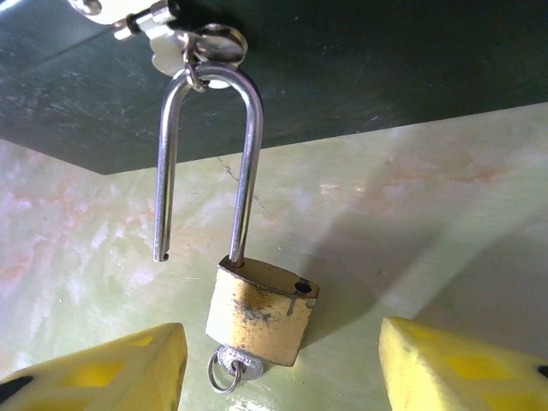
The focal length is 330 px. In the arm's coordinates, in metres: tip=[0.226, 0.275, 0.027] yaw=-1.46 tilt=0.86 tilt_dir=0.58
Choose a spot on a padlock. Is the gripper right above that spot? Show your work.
Padlock: at (261, 312)
Where the gripper would land: (282, 336)
Error right in the picture ≈ -0.002 m
Error up in the picture ≈ 0.006 m
Picture right, in the arm's axes = (cos(yaw), sin(yaw)) = (cos(-1.46), sin(-1.46)) = (0.111, -0.994)
Picture up, in the arm's axes = (-sin(yaw), cos(yaw)) = (0.994, 0.111)
Move = error right × picture right + error up × picture up = -0.002 × (0.111, -0.994) + 0.006 × (0.994, 0.111) = (0.006, 0.003) m
Target = tip + move = (0.226, 0.275) + (0.006, 0.003) = (0.232, 0.278) m
Length of the move = √(0.006² + 0.003²) = 0.007 m
Lined up (within 0.02 m)? 0.007 < 0.02, so yes
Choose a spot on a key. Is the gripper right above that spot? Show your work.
Key: at (238, 362)
Where the gripper would land: (282, 336)
Error right in the picture ≈ -0.022 m
Error up in the picture ≈ -0.009 m
Picture right, in the arm's axes = (cos(yaw), sin(yaw)) = (cos(-1.46), sin(-1.46)) = (0.111, -0.994)
Picture up, in the arm's axes = (-sin(yaw), cos(yaw)) = (0.994, 0.111)
Move = error right × picture right + error up × picture up = -0.022 × (0.111, -0.994) + (-0.009) × (0.994, 0.111) = (-0.011, 0.021) m
Target = tip + move = (0.226, 0.275) + (-0.011, 0.021) = (0.215, 0.296) m
Length of the move = √((-0.011)² + 0.021²) = 0.024 m
Lined up (within 0.02 m)? 0.024 ≥ 0.02, so no
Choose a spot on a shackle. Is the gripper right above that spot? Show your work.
Shackle: at (249, 163)
Where the gripper would land: (282, 336)
Error right in the picture ≈ 0.005 m (measured parallel to the ground, though from here the point appears left of the landing spot)
Error up in the picture ≈ 0.043 m
Picture right, in the arm's axes = (cos(yaw), sin(yaw)) = (cos(-1.46), sin(-1.46)) = (0.111, -0.994)
Picture up, in the arm's axes = (-sin(yaw), cos(yaw)) = (0.994, 0.111)
Move = error right × picture right + error up × picture up = 0.005 × (0.111, -0.994) + 0.043 × (0.994, 0.111) = (0.043, 0.000) m
Target = tip + move = (0.226, 0.275) + (0.043, 0.000) = (0.269, 0.275) m
Length of the move = √(0.043² + 0.000²) = 0.043 m
Lined up (within 0.02 m)? 0.043 ≥ 0.02, so no
